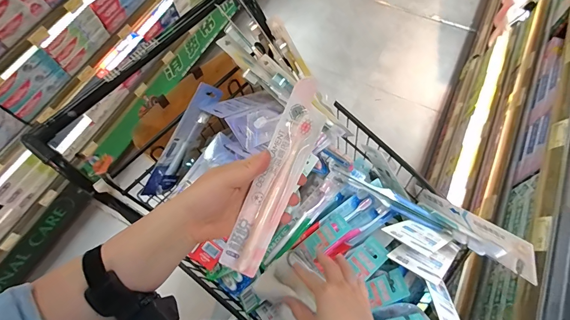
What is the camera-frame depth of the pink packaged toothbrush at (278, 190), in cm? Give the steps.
Edges: (316, 86), (235, 271)
True size across the line of sight ≈ 22.0 cm
Size in pixels = √((316 - 235)² + (271 - 86)²) = 202 px
Focal length ≈ 320 px
Depth = focal length · true size / size in pixels = 320 · 22.0 / 202 = 34.9 cm
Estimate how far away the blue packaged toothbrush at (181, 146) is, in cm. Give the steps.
Edges: (213, 86), (154, 195)
True size across the line of sight ≈ 23.6 cm
Size in pixels = √((213 - 154)² + (195 - 86)²) = 124 px
Depth = focal length · true size / size in pixels = 320 · 23.6 / 124 = 60.9 cm
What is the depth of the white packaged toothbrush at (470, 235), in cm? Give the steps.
Edges: (417, 199), (535, 266)
True size across the line of sight ≈ 22.3 cm
Size in pixels = √((535 - 417)² + (266 - 199)²) = 136 px
Depth = focal length · true size / size in pixels = 320 · 22.3 / 136 = 52.5 cm
